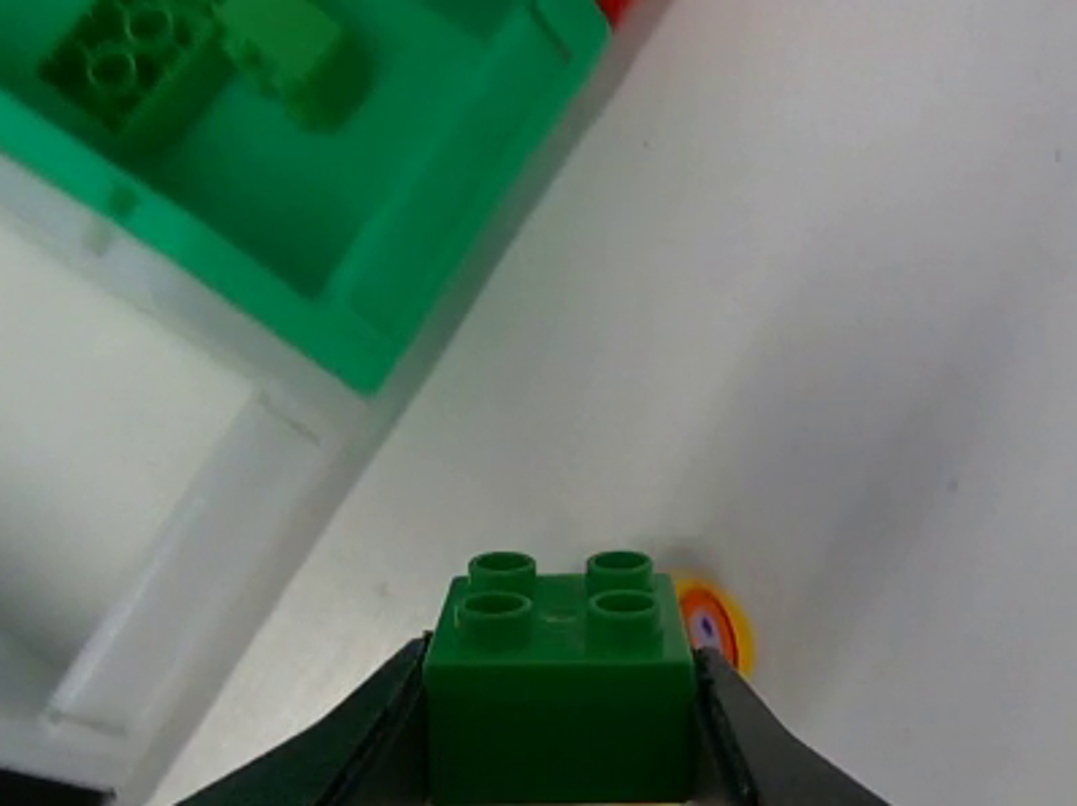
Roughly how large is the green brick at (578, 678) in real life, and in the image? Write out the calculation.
Physical size: about 3.1 cm
Opposite edges: (426, 678), (694, 678)
Size in pixels = 694 - 426 = 268 px
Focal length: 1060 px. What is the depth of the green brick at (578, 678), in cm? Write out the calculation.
Distance from the camera = focal length * physical size / size in pixels = 1060 * 3.1 / 268 = 12.3 cm
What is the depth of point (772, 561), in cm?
30.9
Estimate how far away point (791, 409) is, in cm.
31.2
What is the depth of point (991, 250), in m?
0.32
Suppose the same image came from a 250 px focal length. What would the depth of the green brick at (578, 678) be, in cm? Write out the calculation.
Distance from the camera = focal length * physical size / size in pixels = 250 * 3.1 / 268 = 2.9 cm
